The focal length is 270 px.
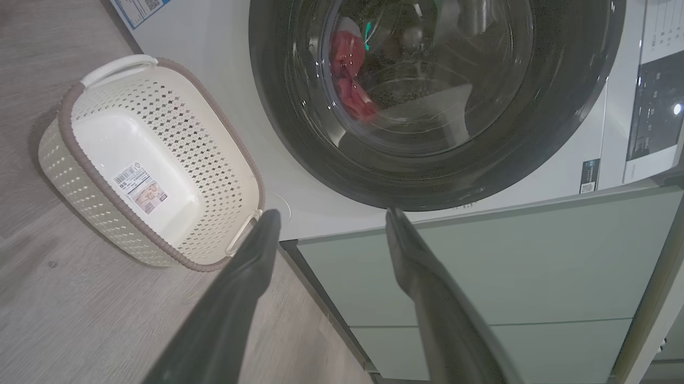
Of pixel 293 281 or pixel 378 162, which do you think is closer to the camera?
pixel 378 162

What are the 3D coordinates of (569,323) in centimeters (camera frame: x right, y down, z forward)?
(63.4, 36.7, 69.6)

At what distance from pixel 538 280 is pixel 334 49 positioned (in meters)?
0.70

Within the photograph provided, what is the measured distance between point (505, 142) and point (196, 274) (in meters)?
0.63

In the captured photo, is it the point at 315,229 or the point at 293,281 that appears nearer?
the point at 315,229

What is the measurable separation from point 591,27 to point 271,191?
60.0 centimetres

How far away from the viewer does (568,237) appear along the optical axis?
1.769 feet

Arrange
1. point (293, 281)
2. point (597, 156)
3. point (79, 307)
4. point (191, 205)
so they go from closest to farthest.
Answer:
point (79, 307)
point (597, 156)
point (191, 205)
point (293, 281)

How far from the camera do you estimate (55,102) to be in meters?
0.38

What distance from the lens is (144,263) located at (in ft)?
1.49

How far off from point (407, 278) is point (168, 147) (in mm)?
590

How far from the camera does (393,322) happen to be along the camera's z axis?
867mm

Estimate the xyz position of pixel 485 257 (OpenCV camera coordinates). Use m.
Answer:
(0.341, 0.157, 0.620)

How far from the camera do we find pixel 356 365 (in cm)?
111.6

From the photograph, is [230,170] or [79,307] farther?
[230,170]

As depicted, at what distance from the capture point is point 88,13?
454 millimetres

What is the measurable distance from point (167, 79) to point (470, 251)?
2.293 feet

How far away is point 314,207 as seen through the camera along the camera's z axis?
0.62 metres

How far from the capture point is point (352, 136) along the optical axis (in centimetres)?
50.4

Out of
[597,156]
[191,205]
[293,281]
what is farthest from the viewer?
[293,281]

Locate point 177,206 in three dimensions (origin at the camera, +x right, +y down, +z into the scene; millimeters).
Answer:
(-336, 29, 535)

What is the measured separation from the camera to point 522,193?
49.2 cm

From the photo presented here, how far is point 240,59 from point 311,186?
0.902 feet
